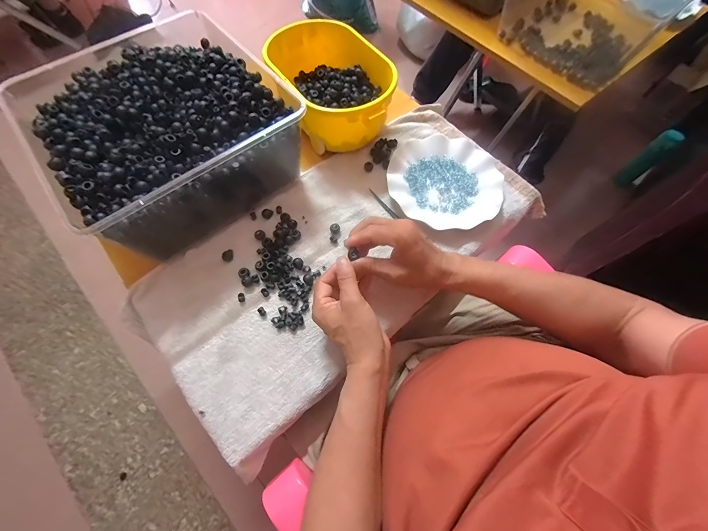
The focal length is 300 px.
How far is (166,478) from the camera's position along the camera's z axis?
75.4 centimetres

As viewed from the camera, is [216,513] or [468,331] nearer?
[468,331]

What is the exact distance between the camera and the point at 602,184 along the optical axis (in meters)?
1.196

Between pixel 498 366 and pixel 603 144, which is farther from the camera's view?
pixel 603 144

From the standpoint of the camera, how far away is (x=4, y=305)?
928mm

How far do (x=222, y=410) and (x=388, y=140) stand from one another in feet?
1.598

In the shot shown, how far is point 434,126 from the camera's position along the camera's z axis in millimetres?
573

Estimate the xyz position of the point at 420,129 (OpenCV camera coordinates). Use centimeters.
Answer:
(12.2, -25.0, 55.8)

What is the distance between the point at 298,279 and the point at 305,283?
0.011 meters

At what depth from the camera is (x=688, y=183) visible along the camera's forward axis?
0.722 meters

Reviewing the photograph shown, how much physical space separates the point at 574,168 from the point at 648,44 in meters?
0.493

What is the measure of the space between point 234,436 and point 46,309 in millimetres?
984

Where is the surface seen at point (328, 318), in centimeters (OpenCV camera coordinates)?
(-2.9, 6.1, 34.9)

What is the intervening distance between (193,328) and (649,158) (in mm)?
1490

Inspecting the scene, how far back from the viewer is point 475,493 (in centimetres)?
24.1

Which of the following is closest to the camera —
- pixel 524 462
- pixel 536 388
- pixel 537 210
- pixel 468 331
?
pixel 524 462

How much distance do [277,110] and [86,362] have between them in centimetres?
94.6

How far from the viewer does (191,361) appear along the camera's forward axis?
0.393m

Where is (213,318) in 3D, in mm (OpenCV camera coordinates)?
(-194, 73, 418)

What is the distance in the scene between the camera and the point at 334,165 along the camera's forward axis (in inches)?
20.82

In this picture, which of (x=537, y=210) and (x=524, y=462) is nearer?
(x=524, y=462)

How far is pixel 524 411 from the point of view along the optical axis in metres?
0.270

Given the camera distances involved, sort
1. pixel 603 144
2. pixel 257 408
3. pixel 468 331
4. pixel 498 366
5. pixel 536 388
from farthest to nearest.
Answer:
1. pixel 603 144
2. pixel 468 331
3. pixel 257 408
4. pixel 498 366
5. pixel 536 388
